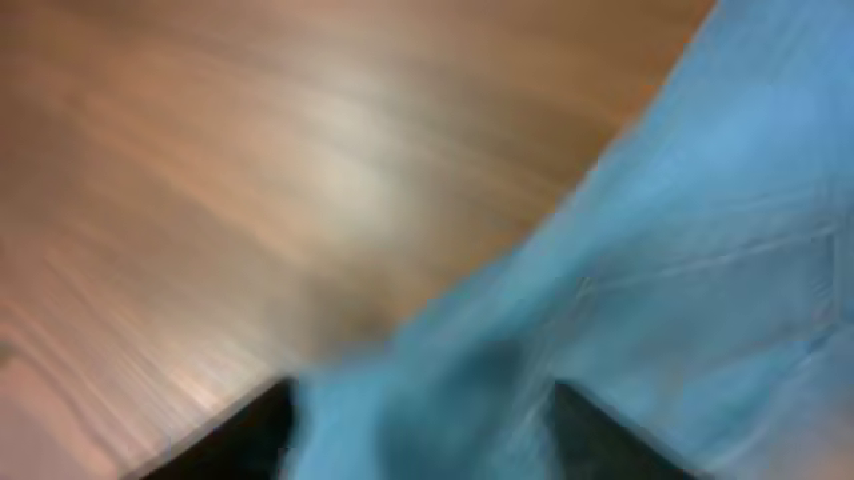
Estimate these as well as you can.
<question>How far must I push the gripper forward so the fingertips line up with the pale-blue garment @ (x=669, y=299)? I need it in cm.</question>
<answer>Roughly 16.1 cm.</answer>
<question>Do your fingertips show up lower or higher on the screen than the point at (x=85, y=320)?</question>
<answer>Lower.</answer>
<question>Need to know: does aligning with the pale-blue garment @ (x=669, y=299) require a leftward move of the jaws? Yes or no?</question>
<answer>No</answer>
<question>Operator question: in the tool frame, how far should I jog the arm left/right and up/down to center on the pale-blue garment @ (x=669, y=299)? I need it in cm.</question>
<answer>Right: 15.5 cm; down: 7.7 cm.</answer>
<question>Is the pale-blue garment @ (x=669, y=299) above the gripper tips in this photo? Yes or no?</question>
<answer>Yes.</answer>
